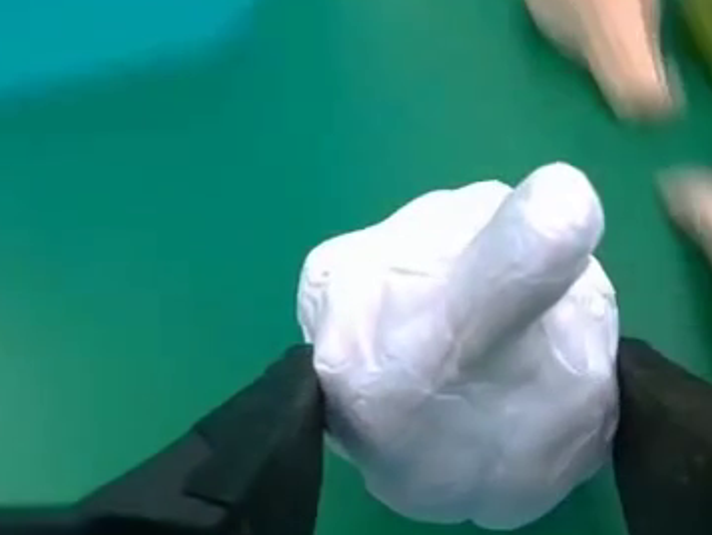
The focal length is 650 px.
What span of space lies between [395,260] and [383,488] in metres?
0.04

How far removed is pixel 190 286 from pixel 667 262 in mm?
115

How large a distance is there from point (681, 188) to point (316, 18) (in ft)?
0.39

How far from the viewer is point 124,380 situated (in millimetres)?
157

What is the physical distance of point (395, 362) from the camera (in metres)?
0.09

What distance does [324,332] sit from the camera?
3.88 inches

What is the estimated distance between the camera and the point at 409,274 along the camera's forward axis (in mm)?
95

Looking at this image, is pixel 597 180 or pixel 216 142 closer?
pixel 597 180

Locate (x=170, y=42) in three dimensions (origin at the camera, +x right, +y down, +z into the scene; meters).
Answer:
(-0.056, -0.068, 0.195)

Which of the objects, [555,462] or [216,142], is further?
[216,142]

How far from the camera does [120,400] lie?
0.16 m

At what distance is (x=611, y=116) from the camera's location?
16.1 cm

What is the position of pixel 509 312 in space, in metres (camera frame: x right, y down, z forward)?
(0.020, 0.006, 0.085)

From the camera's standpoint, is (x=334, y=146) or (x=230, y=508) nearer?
(x=230, y=508)

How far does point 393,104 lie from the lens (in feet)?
0.58

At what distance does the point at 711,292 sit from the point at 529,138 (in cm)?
5.7

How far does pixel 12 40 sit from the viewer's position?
18.8 centimetres

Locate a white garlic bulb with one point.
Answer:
(463, 354)
